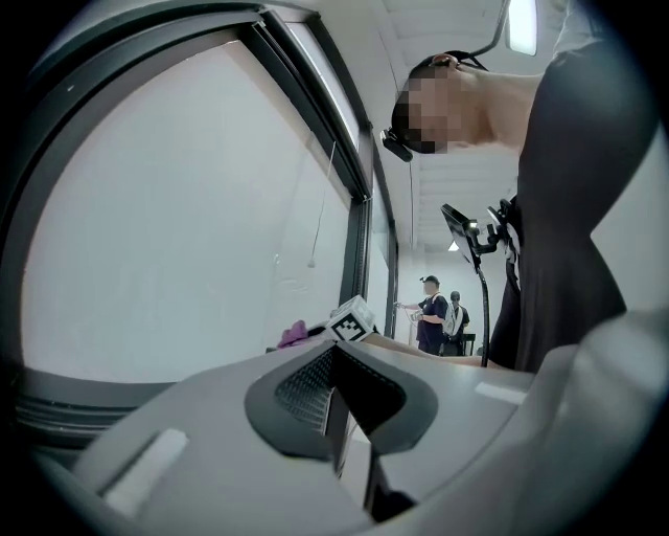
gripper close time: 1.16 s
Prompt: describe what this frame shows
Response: A fisheye view over a grey gripper shows a person in dark clothes with head-mounted gear leaning in beside large covered windows, with other people in the background.

Prompt: How far into the scene is the spot at pixel (246, 342), counting from the camera in feet?
Response: 1.0

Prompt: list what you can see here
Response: Dark-framed windows, a black-and-white marker, a purple item, a mounted device with a screen, a ceiling light, several people and part of the gripper.

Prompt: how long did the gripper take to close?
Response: 1.16 s

Prompt: If I'm looking through this camera, how far away is the spot at pixel (398, 315) in feet?
Response: 11.1

Prompt: How much greater is the camera distance to the spot at pixel (404, 238) than to the point seen at (293, 336) in feet?
Response: 11.3

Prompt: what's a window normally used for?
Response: It lets light into a room.

